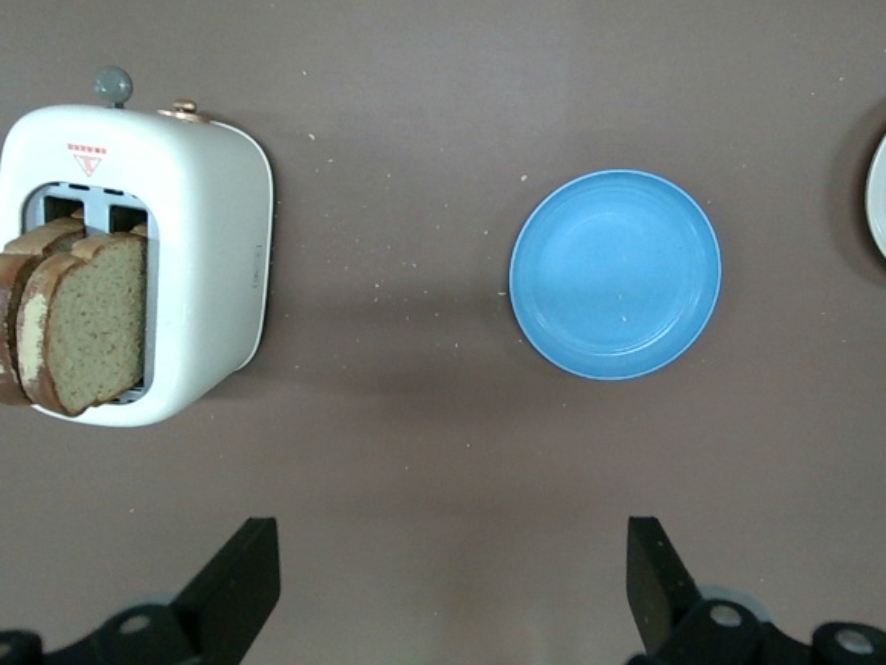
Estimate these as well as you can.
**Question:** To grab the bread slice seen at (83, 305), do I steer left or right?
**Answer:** Going by the photo, left.

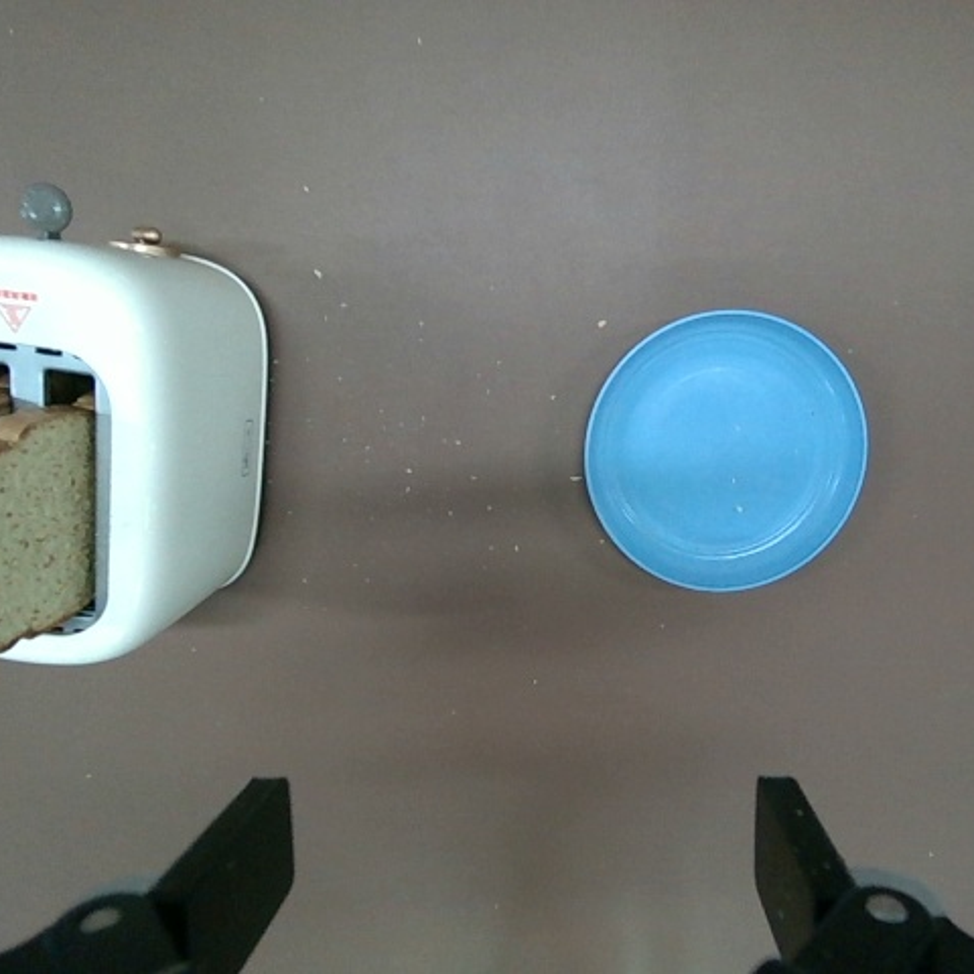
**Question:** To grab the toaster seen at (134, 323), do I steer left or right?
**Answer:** Going by the photo, left.

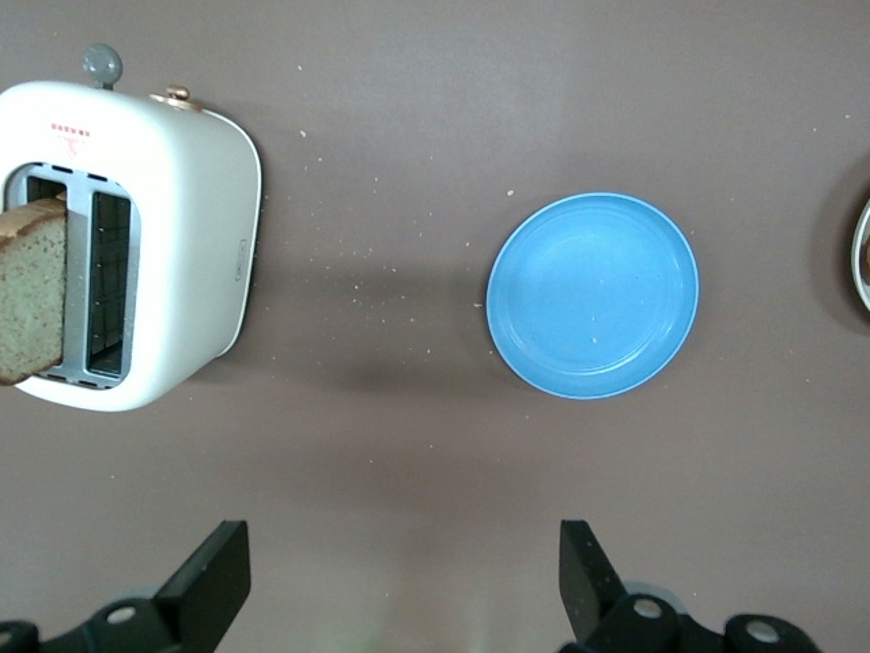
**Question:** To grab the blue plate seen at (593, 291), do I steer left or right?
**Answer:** Going by the photo, right.

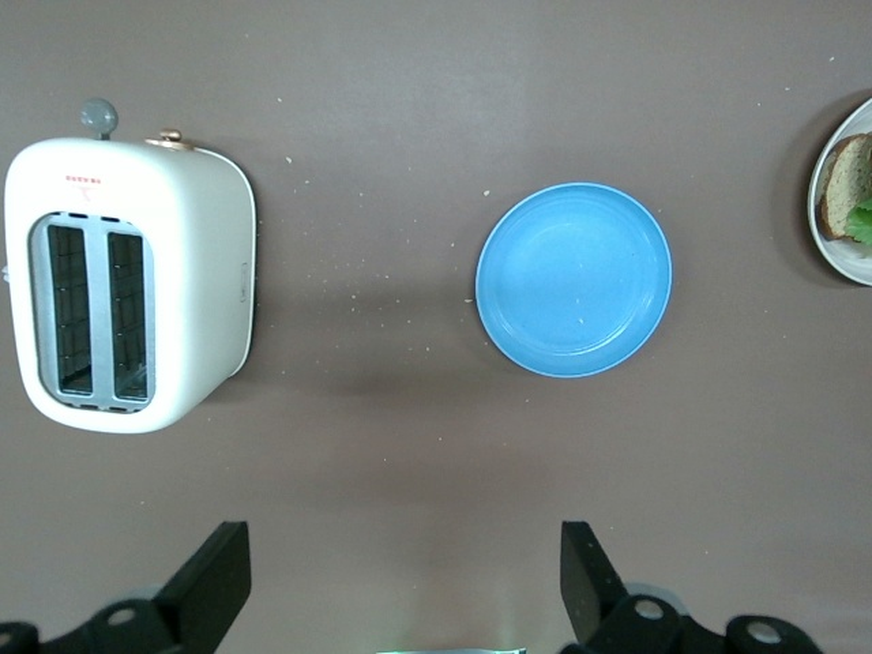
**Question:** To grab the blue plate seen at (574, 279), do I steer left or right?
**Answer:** Going by the photo, right.

